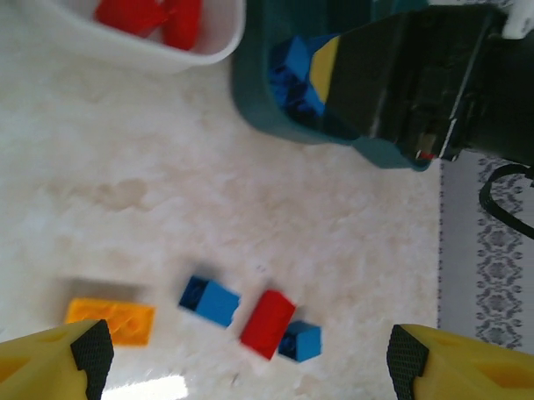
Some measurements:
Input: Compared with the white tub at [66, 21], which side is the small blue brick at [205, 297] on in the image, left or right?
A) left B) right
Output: B) right
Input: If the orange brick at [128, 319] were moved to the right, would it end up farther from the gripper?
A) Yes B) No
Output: B) No
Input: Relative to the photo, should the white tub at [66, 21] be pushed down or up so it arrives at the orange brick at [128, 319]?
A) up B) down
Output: B) down
